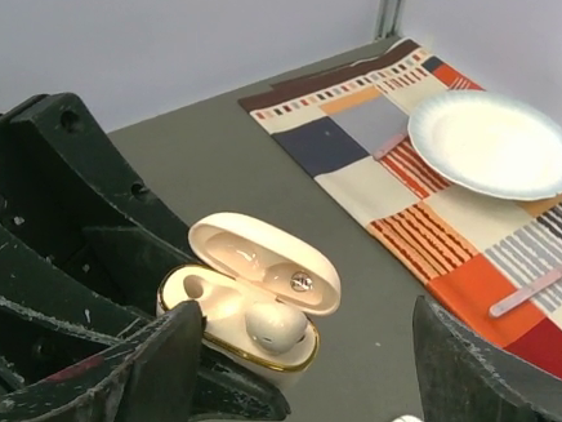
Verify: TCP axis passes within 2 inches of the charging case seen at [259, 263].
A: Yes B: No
A
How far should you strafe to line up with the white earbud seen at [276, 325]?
Left by 0.4 inches.
